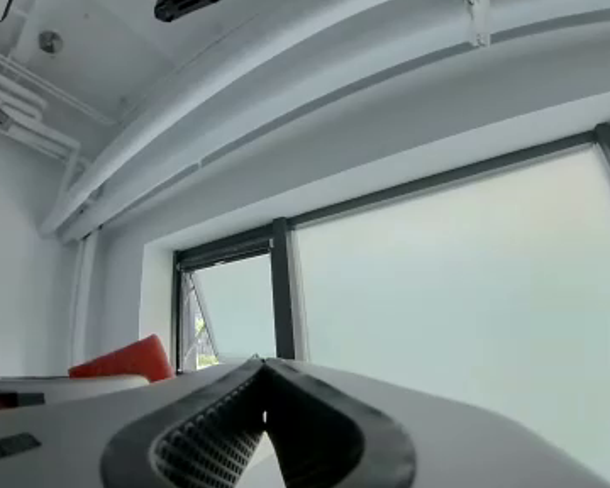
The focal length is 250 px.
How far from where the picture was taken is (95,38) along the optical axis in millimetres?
1174

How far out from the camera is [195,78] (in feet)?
2.252

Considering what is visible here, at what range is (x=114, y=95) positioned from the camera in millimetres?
1689

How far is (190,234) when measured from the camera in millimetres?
1395

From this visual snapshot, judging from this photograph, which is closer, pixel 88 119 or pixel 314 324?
pixel 314 324

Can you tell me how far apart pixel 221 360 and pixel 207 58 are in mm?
1752

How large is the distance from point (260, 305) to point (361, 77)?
1253 millimetres

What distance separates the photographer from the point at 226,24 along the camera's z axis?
1.381 m

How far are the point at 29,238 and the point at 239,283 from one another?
1.841 m

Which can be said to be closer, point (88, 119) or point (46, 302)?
point (46, 302)

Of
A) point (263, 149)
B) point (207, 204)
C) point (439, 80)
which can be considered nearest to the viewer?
point (439, 80)

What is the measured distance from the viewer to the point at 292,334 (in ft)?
3.828

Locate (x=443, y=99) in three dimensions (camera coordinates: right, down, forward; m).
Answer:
(0.522, -0.517, 0.825)

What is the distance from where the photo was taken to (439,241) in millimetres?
1069

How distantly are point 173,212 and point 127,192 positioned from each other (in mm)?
292

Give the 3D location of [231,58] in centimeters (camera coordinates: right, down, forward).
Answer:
(-20.3, -55.3, 63.1)

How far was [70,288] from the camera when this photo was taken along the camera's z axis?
1626mm

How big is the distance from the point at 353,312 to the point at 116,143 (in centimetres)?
132.2

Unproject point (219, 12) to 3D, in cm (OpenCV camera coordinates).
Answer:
(-52.4, -157.3, 129.0)

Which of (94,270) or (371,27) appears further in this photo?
(94,270)

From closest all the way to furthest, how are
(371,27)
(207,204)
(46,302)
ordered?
(371,27) < (207,204) < (46,302)

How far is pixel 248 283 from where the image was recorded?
4.920ft

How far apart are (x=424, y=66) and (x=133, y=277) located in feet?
6.197
